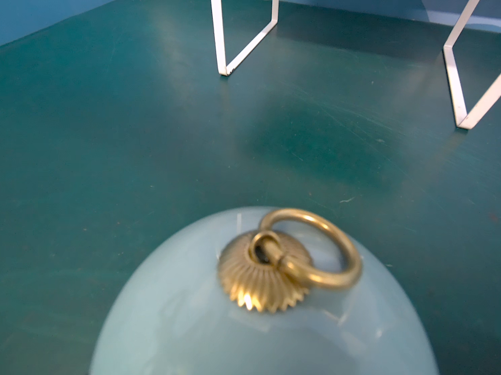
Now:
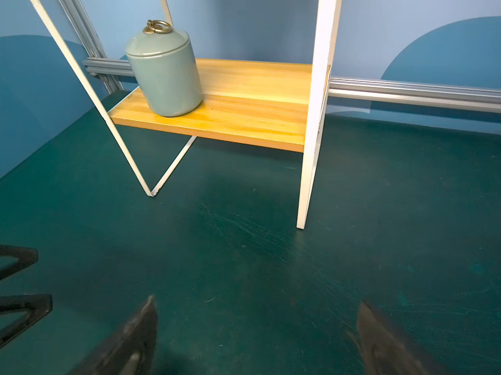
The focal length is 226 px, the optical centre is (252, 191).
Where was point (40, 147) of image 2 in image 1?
[64, 20]
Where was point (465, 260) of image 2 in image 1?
out of view
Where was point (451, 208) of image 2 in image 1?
out of view
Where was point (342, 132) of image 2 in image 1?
[475, 44]
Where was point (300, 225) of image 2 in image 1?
[474, 118]
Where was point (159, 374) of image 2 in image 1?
hidden
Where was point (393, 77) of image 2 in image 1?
out of view
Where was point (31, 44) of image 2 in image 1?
out of view
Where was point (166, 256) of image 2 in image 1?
[260, 140]
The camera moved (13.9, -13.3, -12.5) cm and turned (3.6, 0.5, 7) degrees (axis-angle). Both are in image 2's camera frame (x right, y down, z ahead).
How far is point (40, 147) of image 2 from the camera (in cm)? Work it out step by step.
Match in image 1: (64, 20)
Lens distortion: small, but non-square pixels can throw off triangulation
Depth by eye ≈ 58.8 cm
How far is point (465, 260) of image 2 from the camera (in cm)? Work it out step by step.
Match in image 1: out of view, so can't triangulate
Depth by eye ≈ 32.3 cm
